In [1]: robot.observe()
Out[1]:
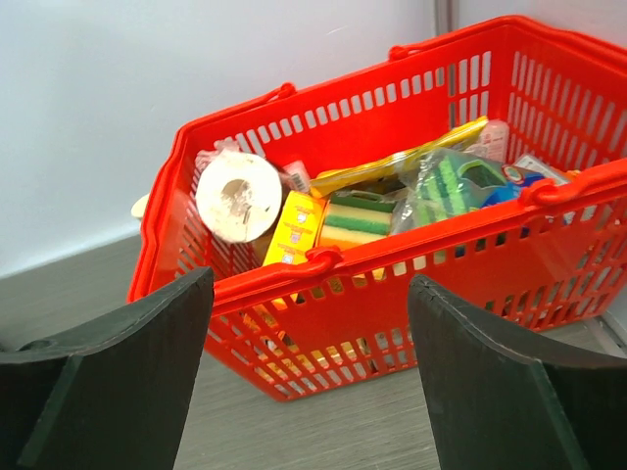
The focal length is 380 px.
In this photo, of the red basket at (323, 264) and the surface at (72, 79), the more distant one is the surface at (72, 79).
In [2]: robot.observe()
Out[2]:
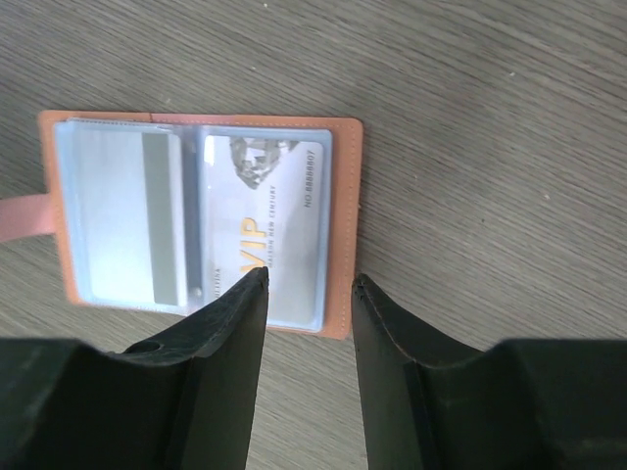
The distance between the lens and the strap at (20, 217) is 8.4 inches.
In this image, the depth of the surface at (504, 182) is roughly 6.4 inches.
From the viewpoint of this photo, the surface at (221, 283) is 7.4 inches away.
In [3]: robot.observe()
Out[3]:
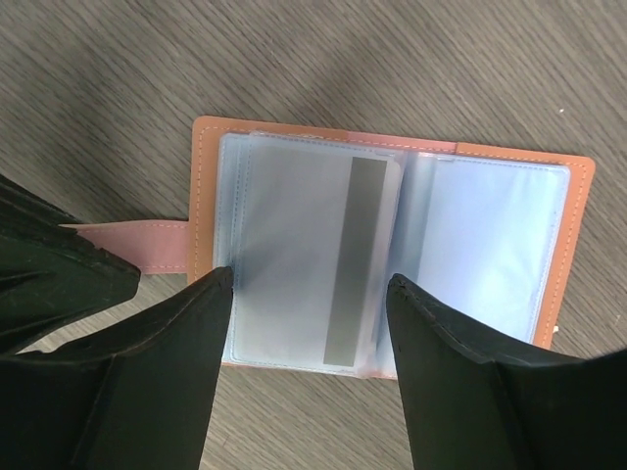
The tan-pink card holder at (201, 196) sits 5.9 inches from the camera.
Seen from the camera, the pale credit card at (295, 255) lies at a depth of 5.8 inches.
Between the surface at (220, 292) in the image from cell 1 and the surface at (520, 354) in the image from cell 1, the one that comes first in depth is the surface at (520, 354) in the image from cell 1.
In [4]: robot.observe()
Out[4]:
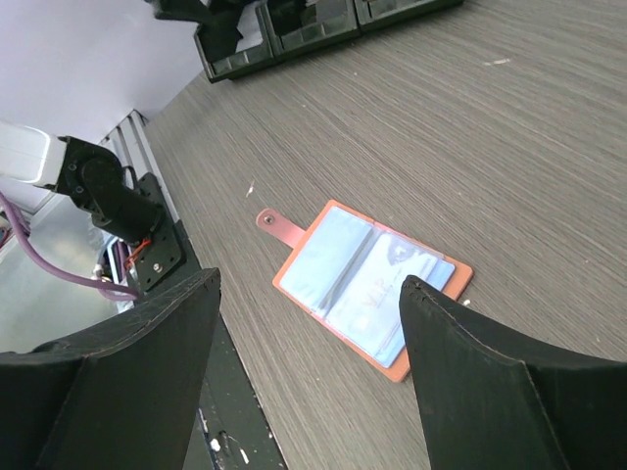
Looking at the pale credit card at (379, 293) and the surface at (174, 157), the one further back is the surface at (174, 157).
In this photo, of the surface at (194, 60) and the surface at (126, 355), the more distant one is the surface at (194, 60).
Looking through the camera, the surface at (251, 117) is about 20.5 inches away.
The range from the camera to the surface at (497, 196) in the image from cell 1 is 12.1 inches.
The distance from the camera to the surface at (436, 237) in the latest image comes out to 12.6 inches.
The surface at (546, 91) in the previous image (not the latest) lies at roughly 5.8 inches from the camera.
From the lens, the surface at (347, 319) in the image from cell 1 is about 12.6 inches away.
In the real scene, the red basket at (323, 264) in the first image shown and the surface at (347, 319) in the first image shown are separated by 3.7 inches, point to point.
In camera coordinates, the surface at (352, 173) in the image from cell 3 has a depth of 5.6 inches.
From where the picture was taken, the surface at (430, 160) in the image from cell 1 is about 12.7 inches away.
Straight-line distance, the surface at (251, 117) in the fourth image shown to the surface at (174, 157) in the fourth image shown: 5.5 inches.
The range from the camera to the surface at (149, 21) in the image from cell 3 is 5.4 inches.
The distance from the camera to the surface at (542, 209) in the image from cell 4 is 11.4 inches.
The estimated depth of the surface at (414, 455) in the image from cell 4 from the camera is 10.3 inches.
